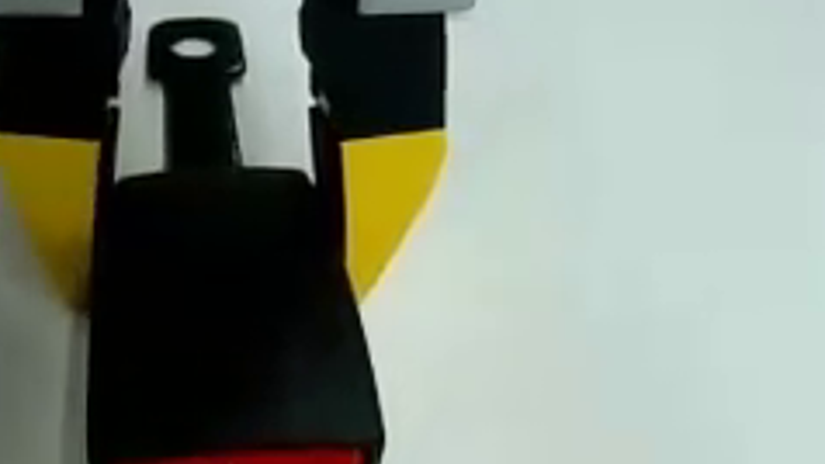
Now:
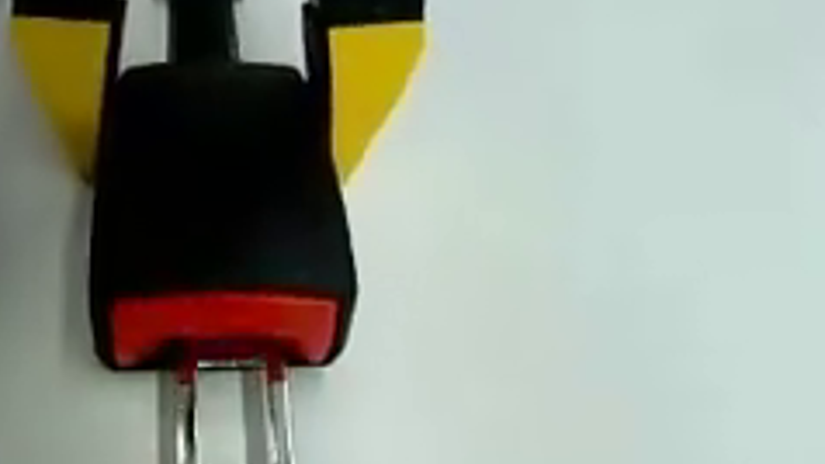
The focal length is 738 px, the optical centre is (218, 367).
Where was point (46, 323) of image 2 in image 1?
[42, 462]
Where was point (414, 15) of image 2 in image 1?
[434, 122]
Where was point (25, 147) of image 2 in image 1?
[10, 265]
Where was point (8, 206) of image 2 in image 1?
out of view
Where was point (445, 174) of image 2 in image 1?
[473, 279]
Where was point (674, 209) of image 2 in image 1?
[715, 300]
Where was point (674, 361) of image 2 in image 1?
out of view
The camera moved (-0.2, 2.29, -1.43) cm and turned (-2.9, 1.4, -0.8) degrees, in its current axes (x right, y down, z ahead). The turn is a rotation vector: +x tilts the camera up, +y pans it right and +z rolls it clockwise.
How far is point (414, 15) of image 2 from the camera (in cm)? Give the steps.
Same point in image 1: (434, 122)
Lens distortion: too large to triangulate
Depth: about 14.1 cm
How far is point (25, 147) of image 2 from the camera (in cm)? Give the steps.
Same point in image 1: (10, 265)
Lens distortion: too large to triangulate
Depth: about 18.5 cm
